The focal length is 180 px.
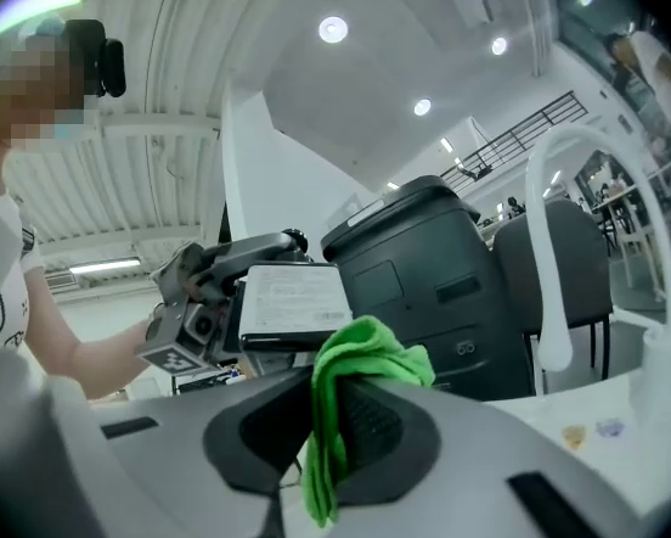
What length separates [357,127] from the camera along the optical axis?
12.971 feet

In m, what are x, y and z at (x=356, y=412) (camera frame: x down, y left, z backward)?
(0.075, -0.012, -0.080)

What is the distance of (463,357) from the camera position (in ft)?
1.355

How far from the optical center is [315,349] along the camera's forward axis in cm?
9.2

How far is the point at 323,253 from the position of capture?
67.4 centimetres

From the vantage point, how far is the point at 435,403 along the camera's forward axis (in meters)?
0.056

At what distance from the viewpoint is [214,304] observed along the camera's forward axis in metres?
0.170

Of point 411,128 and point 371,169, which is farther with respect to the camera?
point 371,169

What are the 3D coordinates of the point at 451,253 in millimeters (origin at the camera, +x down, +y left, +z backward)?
(-44, -317, -456)

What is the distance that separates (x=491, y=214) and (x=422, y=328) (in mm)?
5550

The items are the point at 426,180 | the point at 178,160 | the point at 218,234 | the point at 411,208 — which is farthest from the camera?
the point at 218,234

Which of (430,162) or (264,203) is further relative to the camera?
(430,162)

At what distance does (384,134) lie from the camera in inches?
167.09

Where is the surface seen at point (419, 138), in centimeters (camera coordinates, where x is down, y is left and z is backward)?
(-374.5, -240.9, -441.8)

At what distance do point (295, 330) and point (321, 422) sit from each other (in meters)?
0.063

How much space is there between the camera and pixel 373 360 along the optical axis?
93 millimetres

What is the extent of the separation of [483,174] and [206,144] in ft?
19.738

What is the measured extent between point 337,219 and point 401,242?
170.8 centimetres

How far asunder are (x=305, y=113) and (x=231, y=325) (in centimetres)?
472.4

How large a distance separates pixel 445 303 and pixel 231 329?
50.0cm

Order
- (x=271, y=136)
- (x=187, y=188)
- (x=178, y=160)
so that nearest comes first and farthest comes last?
(x=271, y=136)
(x=178, y=160)
(x=187, y=188)

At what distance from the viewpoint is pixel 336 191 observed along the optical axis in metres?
2.581

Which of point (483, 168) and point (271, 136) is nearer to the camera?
point (271, 136)
